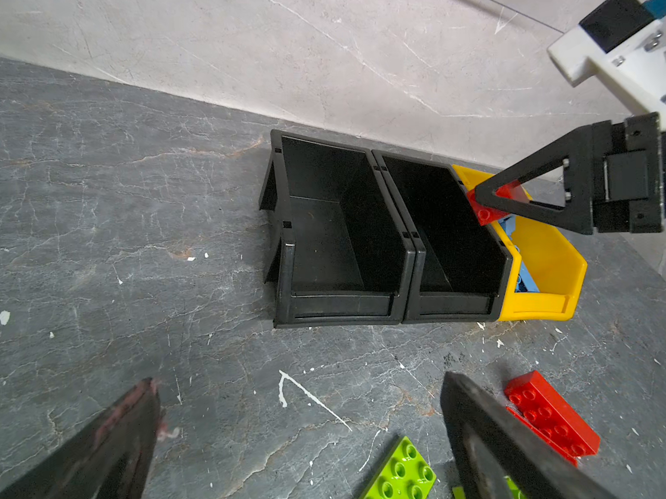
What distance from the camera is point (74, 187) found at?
0.841 ft

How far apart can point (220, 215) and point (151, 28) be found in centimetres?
28.1

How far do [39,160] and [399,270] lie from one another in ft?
1.201

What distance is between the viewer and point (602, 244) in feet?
2.001

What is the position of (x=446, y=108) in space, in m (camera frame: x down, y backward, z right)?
(-0.249, -0.556, 0.211)

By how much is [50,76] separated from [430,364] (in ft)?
1.806

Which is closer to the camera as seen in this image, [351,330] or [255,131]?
[351,330]

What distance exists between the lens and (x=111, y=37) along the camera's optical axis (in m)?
0.353

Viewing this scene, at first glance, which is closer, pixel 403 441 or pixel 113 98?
pixel 403 441

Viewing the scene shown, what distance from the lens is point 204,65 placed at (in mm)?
404

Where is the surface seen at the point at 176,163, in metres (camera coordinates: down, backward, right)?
(-0.096, -0.322, -0.186)

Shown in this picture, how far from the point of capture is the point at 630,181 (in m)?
0.196

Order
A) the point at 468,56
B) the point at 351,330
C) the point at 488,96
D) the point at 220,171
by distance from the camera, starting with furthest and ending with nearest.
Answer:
the point at 488,96 > the point at 468,56 > the point at 220,171 > the point at 351,330

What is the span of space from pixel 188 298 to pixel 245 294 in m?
0.050

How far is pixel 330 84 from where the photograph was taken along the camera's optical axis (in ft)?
1.546

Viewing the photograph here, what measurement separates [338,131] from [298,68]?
0.133 meters

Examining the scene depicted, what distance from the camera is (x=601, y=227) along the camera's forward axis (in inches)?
8.43

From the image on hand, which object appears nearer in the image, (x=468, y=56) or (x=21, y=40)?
(x=21, y=40)

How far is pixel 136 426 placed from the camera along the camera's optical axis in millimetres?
85

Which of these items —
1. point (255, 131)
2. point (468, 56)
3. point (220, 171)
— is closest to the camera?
point (220, 171)

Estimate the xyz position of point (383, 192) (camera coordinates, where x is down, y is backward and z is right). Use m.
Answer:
(-0.055, -0.298, 0.049)

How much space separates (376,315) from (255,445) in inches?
5.25

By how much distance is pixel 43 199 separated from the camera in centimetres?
23.9
